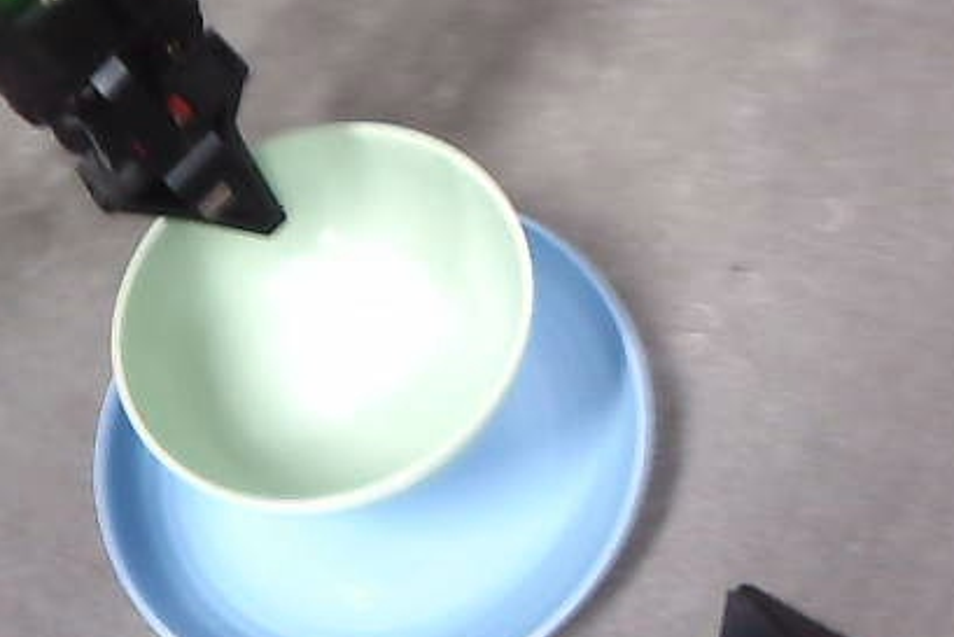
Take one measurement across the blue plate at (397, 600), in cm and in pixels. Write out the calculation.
True size ≈ 18.9 cm
Edges: (134, 599), (650, 392)
Size in the image = √((650 - 134)² + (599 - 392)²) = 556 px
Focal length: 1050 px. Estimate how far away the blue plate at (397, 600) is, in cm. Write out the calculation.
Distance = focal length × true size / size in the image = 1050 × 18.9 / 556 = 35.7 cm
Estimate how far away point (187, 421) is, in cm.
36.2
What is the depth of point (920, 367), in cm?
36.2
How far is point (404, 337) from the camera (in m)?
0.384
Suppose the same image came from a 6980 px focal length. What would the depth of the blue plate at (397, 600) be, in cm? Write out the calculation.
Distance = focal length × true size / size in the image = 6980 × 18.9 / 556 = 237.3 cm
